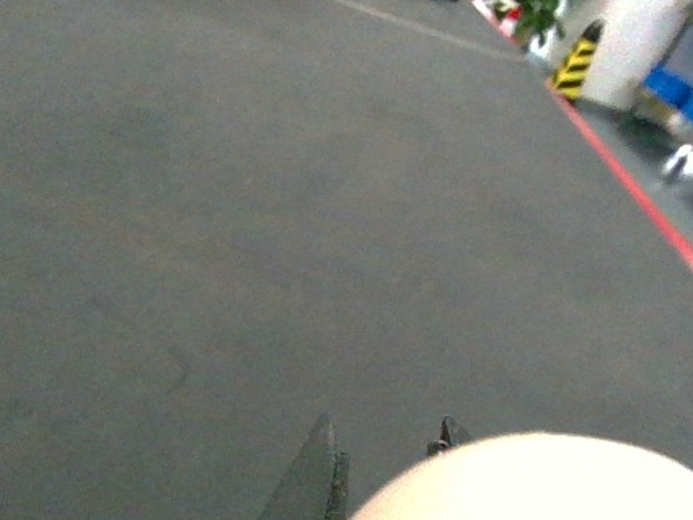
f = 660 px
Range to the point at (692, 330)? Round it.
75 centimeters
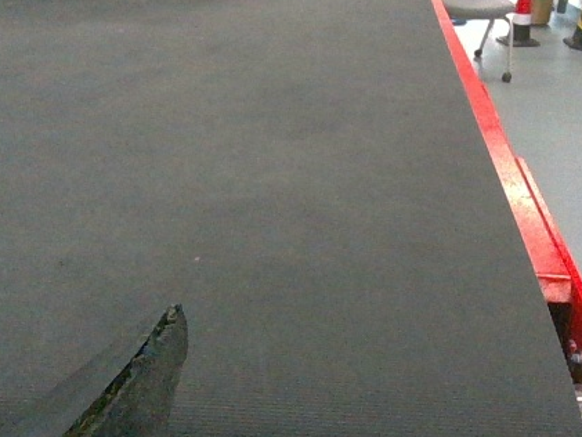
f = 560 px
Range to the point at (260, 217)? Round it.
53 centimeters
